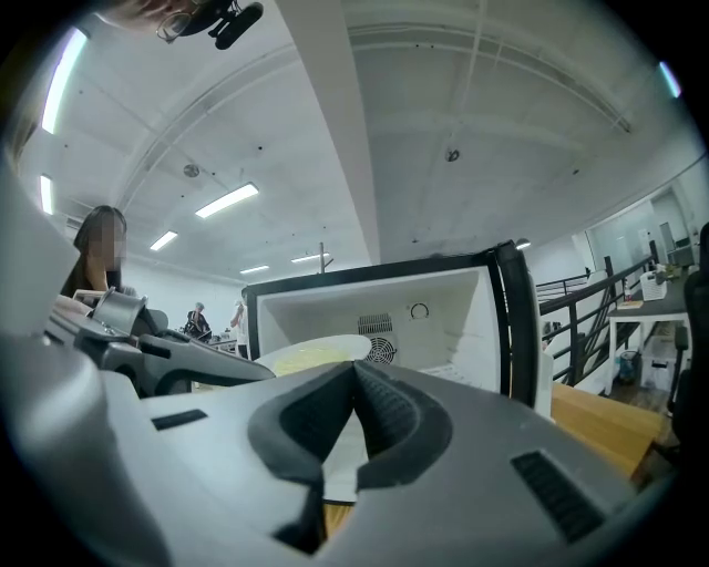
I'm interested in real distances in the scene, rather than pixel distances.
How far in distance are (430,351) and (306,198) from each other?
3725mm

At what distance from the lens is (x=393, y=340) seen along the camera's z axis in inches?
15.87

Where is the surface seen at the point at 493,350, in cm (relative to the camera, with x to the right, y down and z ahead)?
(20.5, 10.4, 19.5)

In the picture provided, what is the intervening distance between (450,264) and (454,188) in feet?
12.050

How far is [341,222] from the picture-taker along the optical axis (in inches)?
172.58

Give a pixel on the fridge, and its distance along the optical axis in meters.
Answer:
[443, 321], 0.372 meters

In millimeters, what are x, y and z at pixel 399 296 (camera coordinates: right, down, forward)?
(116, 41, 423)

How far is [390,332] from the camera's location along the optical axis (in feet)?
1.342

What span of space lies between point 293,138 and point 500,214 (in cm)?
500.3

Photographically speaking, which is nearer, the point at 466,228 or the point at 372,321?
the point at 372,321

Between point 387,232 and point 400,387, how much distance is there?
445.2 cm

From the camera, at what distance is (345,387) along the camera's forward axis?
92mm

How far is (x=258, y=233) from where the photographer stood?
423.4cm

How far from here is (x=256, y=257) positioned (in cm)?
536.8

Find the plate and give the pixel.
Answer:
(316, 352)

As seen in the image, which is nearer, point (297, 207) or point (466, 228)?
point (297, 207)

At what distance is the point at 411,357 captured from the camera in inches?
15.11

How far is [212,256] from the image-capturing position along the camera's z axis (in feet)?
15.898

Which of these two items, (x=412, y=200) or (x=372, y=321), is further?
(x=412, y=200)
